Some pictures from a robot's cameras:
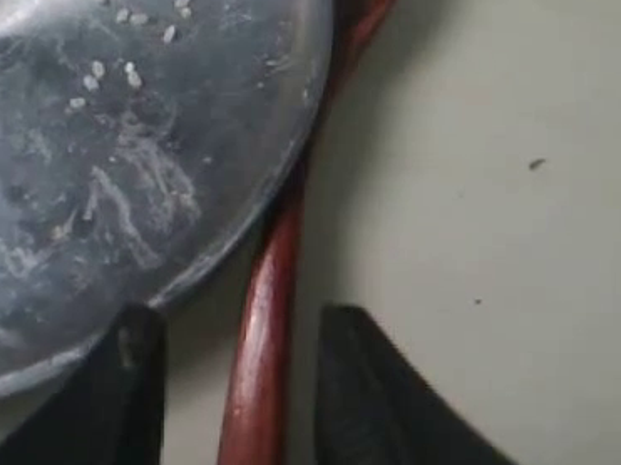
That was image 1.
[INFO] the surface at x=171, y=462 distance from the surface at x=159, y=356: 8.7 cm
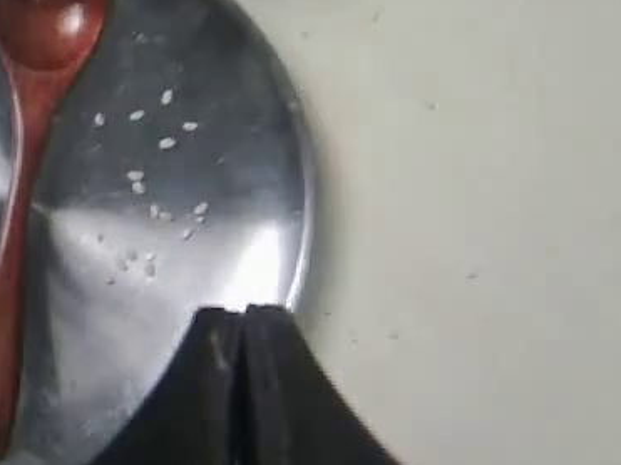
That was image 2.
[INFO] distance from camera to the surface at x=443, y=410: 32.9 cm
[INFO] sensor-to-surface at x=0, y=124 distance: 27.8 cm
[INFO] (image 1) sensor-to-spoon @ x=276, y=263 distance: 18.8 cm
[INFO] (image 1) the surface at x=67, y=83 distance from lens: 21.1 cm
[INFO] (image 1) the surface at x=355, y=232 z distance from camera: 20.1 cm
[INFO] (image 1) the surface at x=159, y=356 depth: 10.7 cm
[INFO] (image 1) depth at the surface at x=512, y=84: 21.3 cm
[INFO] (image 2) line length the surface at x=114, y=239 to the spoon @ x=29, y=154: 4.2 cm
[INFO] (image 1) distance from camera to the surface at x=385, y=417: 8.9 cm
